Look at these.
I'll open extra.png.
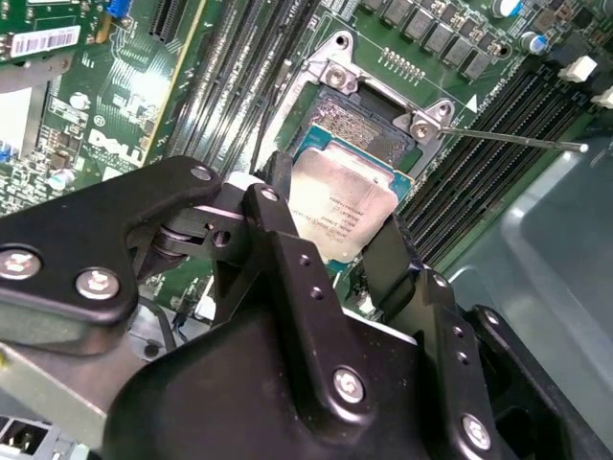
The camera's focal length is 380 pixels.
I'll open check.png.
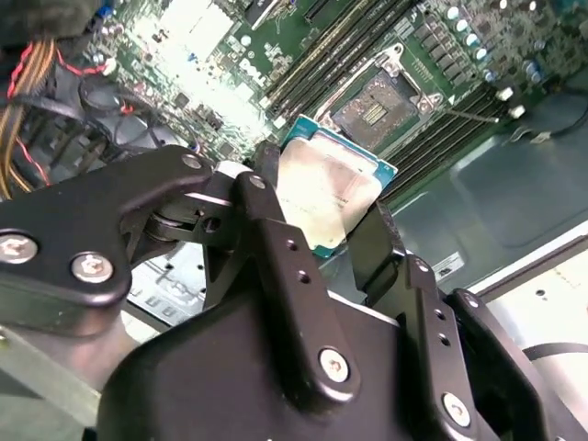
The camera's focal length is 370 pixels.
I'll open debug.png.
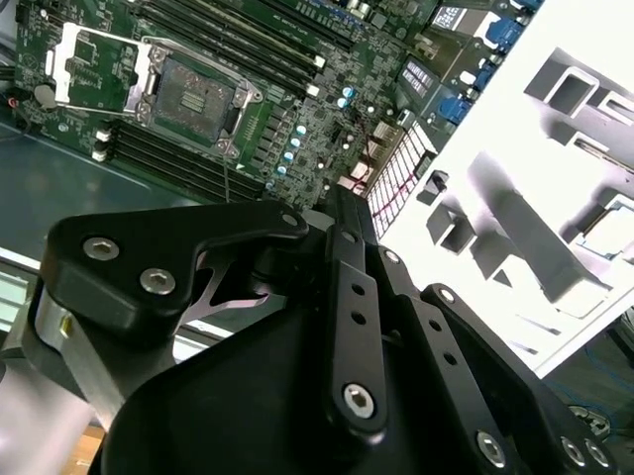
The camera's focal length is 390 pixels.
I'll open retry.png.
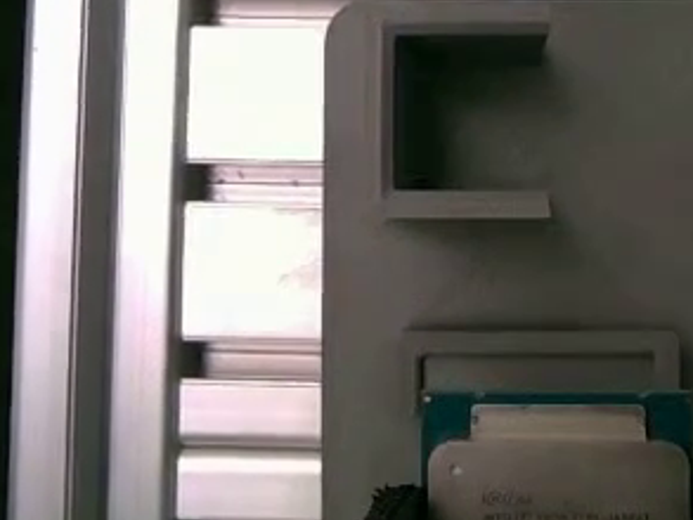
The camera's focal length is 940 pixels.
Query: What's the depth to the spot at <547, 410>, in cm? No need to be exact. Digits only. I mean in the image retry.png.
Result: 16
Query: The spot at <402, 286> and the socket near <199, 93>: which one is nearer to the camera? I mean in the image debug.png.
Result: spot at <402, 286>
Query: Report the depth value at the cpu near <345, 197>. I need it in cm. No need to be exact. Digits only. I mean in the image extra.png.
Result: 15
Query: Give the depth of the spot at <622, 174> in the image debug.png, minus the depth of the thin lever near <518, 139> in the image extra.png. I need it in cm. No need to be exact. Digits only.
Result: 23
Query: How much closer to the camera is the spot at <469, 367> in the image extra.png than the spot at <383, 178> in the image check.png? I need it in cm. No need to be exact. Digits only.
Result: 6
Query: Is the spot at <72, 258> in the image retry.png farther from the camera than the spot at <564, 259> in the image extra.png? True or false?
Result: True
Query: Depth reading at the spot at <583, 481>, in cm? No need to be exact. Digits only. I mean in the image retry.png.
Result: 15
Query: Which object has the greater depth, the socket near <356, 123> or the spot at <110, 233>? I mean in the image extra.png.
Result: socket near <356, 123>
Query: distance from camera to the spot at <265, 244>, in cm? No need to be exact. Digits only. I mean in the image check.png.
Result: 9
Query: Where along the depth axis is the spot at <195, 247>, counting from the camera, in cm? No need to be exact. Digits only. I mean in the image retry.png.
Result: 22
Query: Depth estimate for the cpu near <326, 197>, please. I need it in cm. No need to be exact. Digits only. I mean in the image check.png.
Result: 15
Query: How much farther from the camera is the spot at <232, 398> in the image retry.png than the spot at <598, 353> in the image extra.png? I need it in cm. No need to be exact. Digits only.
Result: 9
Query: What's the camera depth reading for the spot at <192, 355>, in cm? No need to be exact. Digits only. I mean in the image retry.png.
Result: 22
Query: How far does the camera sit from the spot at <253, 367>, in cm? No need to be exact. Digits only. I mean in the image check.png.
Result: 6
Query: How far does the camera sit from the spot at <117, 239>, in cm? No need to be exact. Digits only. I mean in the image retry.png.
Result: 22
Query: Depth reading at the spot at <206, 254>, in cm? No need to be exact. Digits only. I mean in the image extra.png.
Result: 11
